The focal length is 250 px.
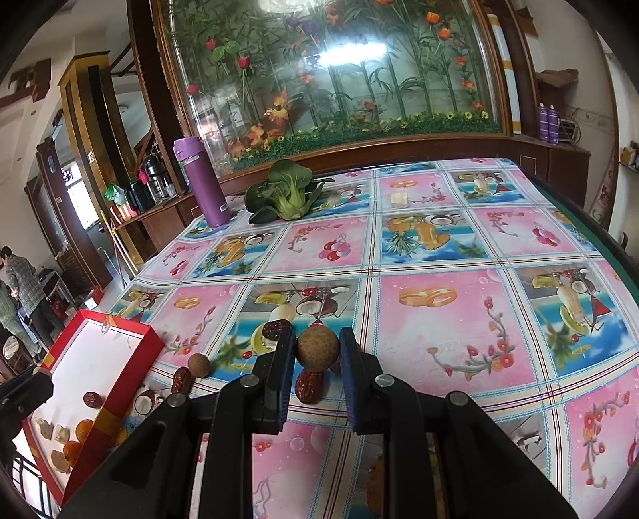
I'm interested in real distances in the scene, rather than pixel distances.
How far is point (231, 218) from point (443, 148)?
106.6cm

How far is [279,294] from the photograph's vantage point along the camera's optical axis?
26.2 cm

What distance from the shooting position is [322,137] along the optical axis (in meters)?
1.195

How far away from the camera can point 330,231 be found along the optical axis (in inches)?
13.92

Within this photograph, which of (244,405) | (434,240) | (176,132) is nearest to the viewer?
(244,405)

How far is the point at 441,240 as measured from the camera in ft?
0.878

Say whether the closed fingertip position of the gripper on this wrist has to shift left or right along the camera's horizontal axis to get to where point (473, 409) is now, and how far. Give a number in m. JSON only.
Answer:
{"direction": "right", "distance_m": 0.049}

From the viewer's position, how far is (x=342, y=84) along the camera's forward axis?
1.005 m

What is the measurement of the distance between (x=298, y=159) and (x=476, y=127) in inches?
39.27

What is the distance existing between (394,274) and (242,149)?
4.434 ft

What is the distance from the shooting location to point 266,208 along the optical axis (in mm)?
419

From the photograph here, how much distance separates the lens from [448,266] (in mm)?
229

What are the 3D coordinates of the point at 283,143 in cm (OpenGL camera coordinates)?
(-18.3, 70.3, -123.3)

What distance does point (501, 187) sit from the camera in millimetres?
339

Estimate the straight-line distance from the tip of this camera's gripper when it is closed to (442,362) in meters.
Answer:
0.096

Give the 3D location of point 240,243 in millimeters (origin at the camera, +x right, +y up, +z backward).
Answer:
(-129, 45, -404)

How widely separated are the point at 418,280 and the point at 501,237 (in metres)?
0.140

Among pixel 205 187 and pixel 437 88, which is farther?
pixel 437 88

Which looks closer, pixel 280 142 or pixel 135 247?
pixel 280 142

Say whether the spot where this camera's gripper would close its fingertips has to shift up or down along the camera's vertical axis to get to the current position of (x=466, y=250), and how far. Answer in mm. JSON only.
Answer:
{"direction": "up", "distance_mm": 59}

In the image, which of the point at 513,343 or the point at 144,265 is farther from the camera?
the point at 144,265

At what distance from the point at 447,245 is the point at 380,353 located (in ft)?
0.533

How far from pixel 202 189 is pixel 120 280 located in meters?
3.311

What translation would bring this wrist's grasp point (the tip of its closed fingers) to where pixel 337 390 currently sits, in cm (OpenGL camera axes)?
(1.4, -4.8, -2.9)

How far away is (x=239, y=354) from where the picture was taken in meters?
0.206

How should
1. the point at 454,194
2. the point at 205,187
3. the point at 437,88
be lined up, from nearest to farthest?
the point at 454,194 < the point at 205,187 < the point at 437,88

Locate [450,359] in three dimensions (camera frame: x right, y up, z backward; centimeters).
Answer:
(9.6, -6.4, -15.0)
